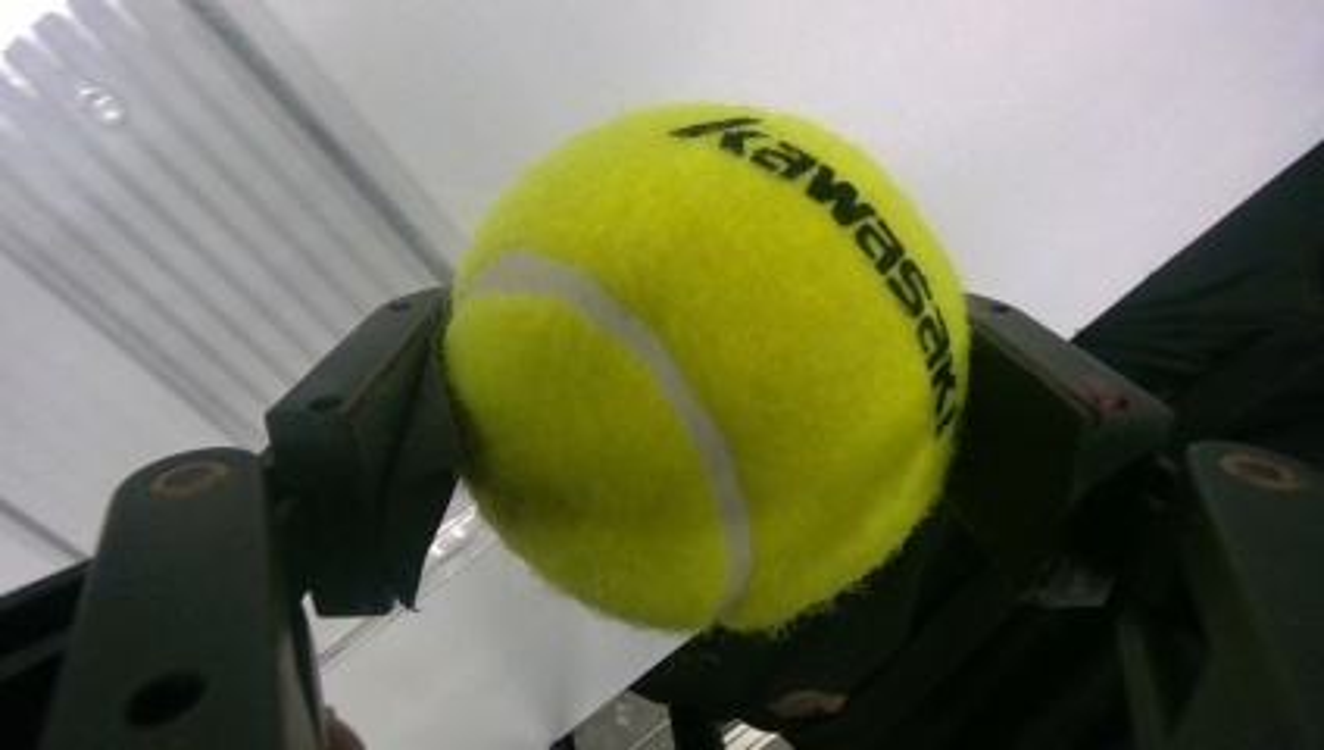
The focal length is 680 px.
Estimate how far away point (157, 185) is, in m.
0.181
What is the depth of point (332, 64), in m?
0.185
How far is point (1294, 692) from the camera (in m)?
0.048
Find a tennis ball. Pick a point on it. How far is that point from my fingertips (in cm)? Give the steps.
Where the fingertips would meet: pixel (692, 345), depth ≈ 10.8 cm
Tennis ball: pixel (710, 335), depth ≈ 7.8 cm
Forward = object depth - fingertip depth = 7.8 - 10.8 = -3.0 cm
Right of the fingertips ≈ 0.1 cm
Down from the fingertips ≈ 0.0 cm
Straight-line distance = sqrt(forward^2 + right^2 + down^2) = sqrt((-3.0)^2 + 0.1^2 + 0.0^2) = 3.0 cm
